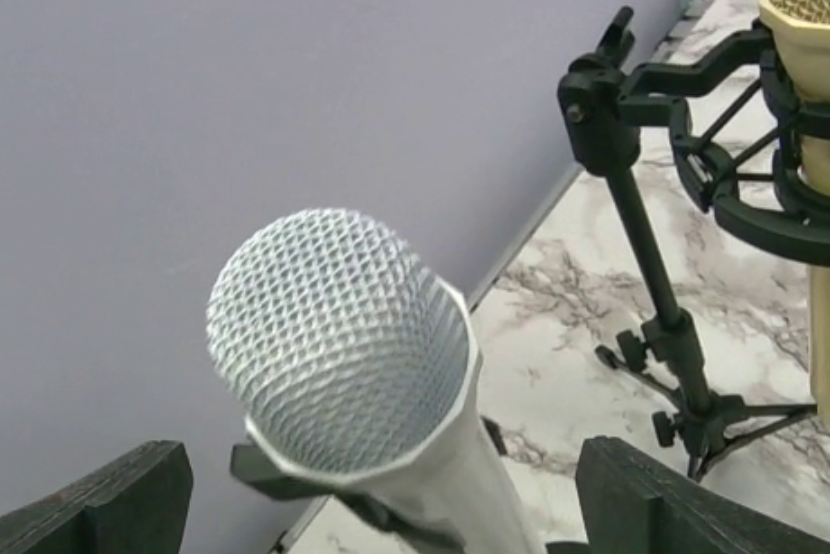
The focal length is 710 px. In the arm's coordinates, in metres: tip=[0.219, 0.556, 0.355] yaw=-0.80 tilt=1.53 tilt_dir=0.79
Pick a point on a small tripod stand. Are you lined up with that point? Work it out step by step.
Small tripod stand: pixel (605, 143)
Going straight down, the gripper lands at: (381, 458)
Offset right in the picture ≈ 0.058 m
Offset up in the picture ≈ 0.129 m
Picture right, in the arm's axes = (cos(yaw), sin(yaw)) = (cos(-0.80), sin(-0.80)) = (0.697, -0.717)
Picture up, in the arm's axes = (-sin(yaw), cos(yaw)) = (0.717, 0.697)
Move = offset right · picture right + offset up · picture up = 0.058 · (0.697, -0.717) + 0.129 · (0.717, 0.697) = (0.133, 0.048) m
New position = tip + move = (0.219, 0.556) + (0.133, 0.048) = (0.352, 0.604) m
Distance to move = √(0.133² + 0.048²) = 0.141 m
Lined up (within 0.02 m)? 0.141 ≥ 0.02, so no
